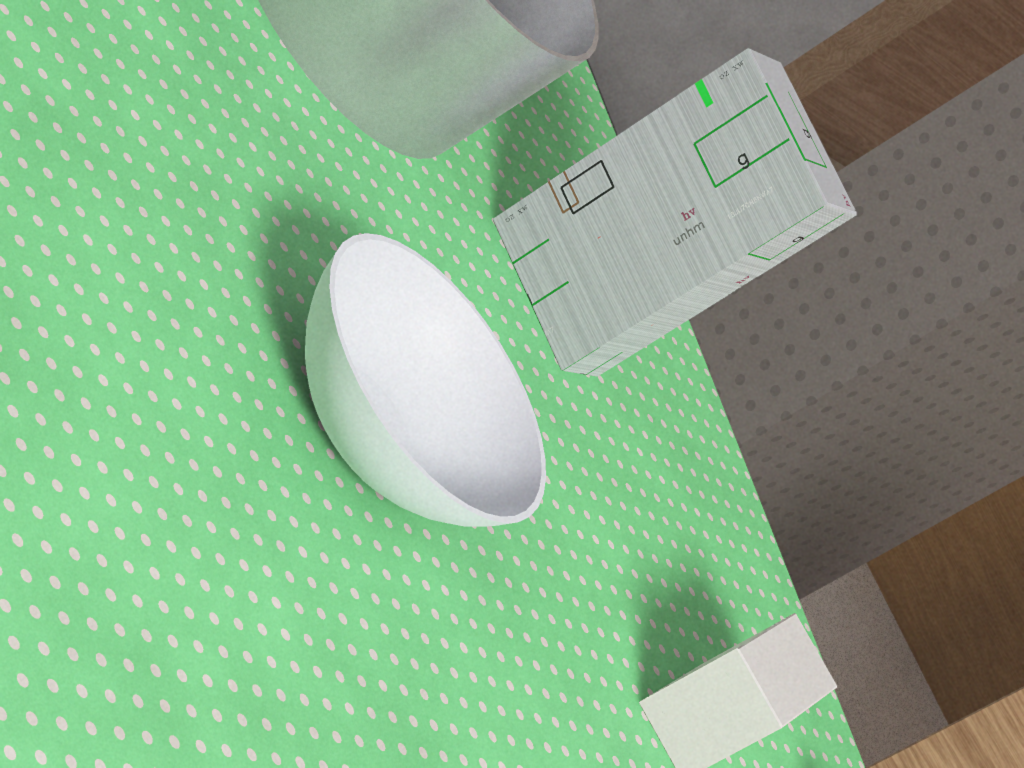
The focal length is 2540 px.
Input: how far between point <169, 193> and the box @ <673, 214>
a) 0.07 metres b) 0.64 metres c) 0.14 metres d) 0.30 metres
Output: d
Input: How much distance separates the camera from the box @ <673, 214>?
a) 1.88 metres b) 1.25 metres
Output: b
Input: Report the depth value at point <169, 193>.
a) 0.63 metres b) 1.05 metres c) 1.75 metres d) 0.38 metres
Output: b
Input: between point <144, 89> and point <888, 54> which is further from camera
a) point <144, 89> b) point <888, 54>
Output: b
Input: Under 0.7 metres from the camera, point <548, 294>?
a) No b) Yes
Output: a
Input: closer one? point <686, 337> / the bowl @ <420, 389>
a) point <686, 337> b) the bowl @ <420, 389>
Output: b
